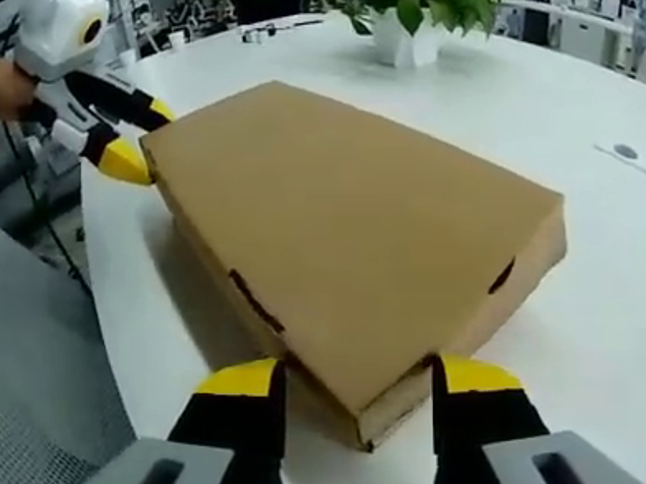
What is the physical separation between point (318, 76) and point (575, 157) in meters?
0.489

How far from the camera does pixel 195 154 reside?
22.2cm

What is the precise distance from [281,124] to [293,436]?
201mm

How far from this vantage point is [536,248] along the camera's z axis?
0.455 ft

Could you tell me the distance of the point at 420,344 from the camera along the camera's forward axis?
10.9cm

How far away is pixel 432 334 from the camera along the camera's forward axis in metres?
0.111

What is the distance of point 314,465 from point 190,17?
607.4 cm

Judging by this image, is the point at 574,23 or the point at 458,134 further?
the point at 574,23

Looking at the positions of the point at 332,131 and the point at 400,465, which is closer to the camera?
the point at 400,465

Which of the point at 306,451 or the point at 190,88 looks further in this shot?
the point at 190,88

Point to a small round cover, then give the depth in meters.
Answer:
(628,152), 0.331 meters

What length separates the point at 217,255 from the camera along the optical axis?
0.501 ft

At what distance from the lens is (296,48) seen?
33.47 inches

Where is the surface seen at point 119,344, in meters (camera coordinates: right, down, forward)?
(-0.158, 0.082, 0.229)

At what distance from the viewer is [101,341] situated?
240 mm

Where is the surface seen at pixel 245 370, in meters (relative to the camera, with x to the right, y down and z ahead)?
(-0.025, 0.040, 0.102)

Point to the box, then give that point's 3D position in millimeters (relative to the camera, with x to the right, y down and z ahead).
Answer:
(354,232), at (14, -4, 151)

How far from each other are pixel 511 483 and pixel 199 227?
0.163 meters

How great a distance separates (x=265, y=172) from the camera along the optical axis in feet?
0.635
